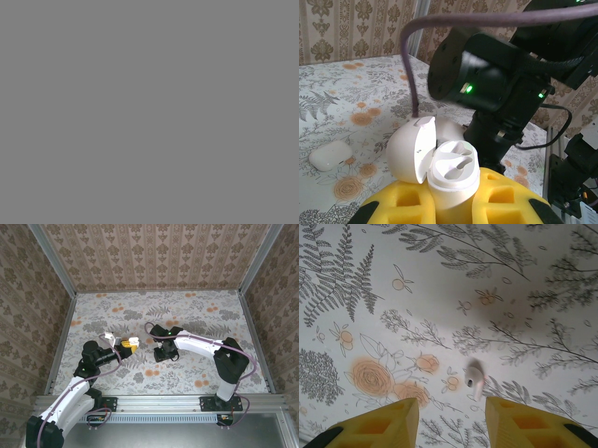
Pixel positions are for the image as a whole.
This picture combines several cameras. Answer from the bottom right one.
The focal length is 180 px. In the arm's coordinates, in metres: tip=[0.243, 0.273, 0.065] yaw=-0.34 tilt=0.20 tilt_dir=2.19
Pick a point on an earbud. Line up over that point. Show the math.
Earbud: pixel (474, 380)
Where the gripper would land: (462, 359)
Offset right in the image ≈ 0.009 m
Offset up in the image ≈ -0.015 m
Image right, in the arm's axes = (cos(yaw), sin(yaw)) = (cos(-0.34), sin(-0.34)) = (0.943, -0.333)
Image up, in the arm's axes = (-sin(yaw), cos(yaw)) = (0.333, 0.943)
Move = offset right * image right + offset up * image up = 0.009 * (0.943, -0.333) + (-0.015) * (0.333, 0.943) = (0.003, -0.017) m
Goal = tip + move = (0.243, 0.273) + (0.003, -0.017) = (0.246, 0.256) m
Length of the move = sqrt(0.003^2 + (-0.017)^2) = 0.017 m
Lined up before the move (within 0.02 m)? 0.017 < 0.02, so yes
